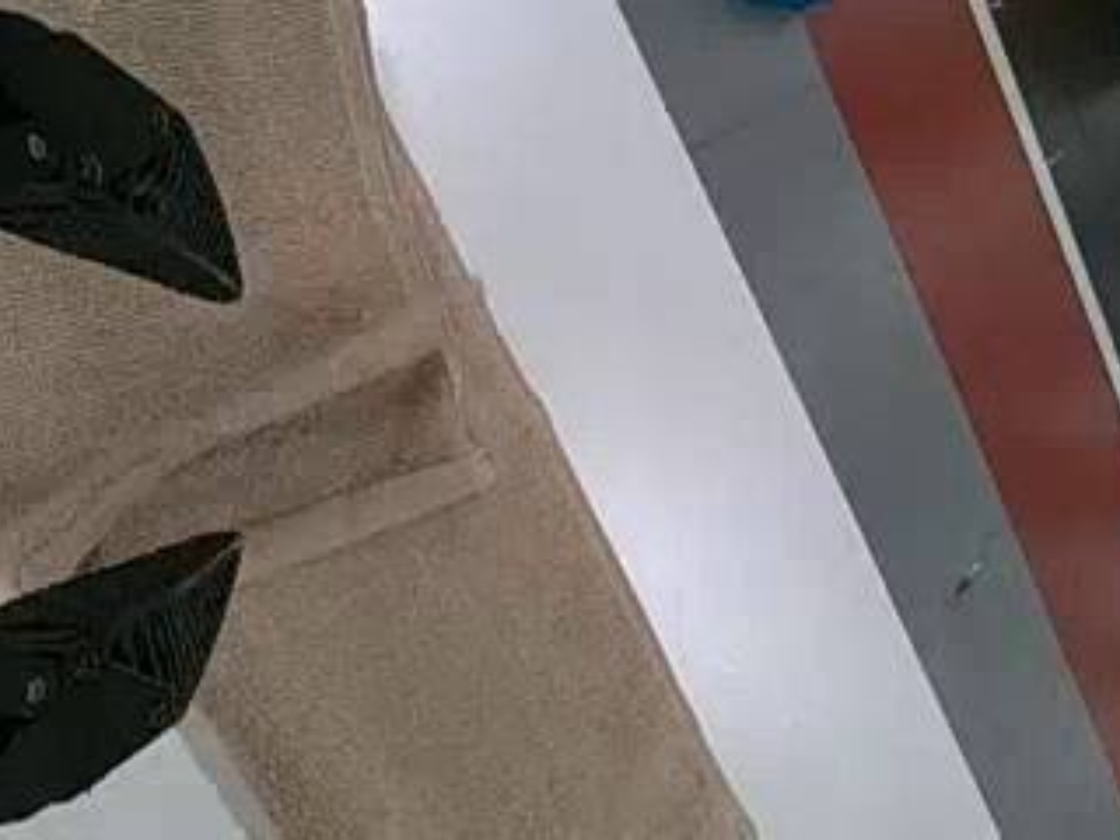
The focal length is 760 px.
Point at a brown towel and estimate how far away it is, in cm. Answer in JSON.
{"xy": [442, 698], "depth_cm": 28.4}
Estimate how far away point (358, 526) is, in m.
0.268
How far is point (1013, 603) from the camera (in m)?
1.960
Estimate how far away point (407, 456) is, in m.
0.280
